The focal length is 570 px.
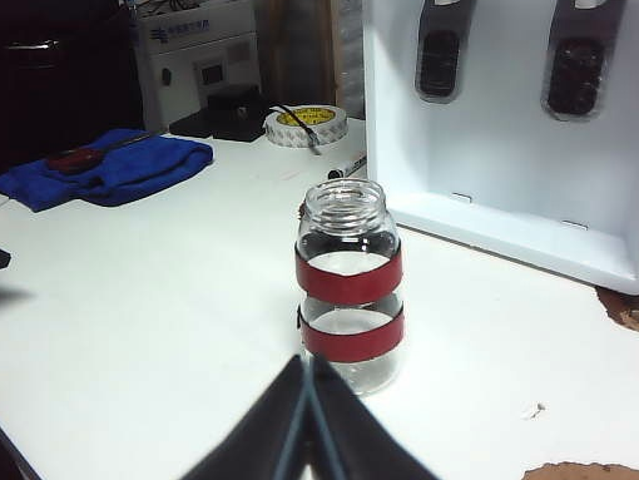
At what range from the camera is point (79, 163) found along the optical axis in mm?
696

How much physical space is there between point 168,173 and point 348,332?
425 mm

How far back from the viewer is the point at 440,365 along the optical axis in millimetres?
384

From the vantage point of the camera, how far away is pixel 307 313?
1.128ft

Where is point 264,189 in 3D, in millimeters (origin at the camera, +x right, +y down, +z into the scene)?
(-63, -58, 650)

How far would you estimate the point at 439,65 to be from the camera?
446 millimetres

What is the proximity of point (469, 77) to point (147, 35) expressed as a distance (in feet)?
5.182

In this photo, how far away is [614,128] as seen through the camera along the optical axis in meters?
0.421

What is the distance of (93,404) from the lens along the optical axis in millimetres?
373

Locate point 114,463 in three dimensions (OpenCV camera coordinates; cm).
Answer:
(-11.9, 12.9, 33.3)

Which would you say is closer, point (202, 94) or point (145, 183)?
point (145, 183)

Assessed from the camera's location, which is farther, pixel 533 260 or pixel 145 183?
pixel 145 183

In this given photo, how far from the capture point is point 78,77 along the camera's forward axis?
2.971 feet

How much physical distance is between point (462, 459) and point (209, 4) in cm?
198.0

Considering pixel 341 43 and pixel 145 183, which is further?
pixel 341 43

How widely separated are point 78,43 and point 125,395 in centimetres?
70.2

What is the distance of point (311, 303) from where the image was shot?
33.6 centimetres

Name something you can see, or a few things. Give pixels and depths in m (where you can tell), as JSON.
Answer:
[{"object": "water bottle", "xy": [348, 288]}, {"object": "blue cloth", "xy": [103, 166], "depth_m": 0.691}, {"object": "gray-black baffle", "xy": [440, 45], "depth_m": 0.441}, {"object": "water dispenser", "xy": [515, 1]}, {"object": "person", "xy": [15, 21], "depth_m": 0.814}]
